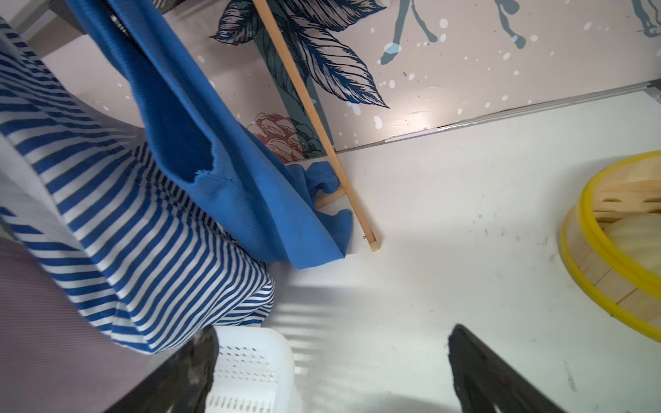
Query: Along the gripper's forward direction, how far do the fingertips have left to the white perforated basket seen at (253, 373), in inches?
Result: About 3.5 in, forward only.
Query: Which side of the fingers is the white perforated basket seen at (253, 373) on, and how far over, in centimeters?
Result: That's 8.9 cm left.
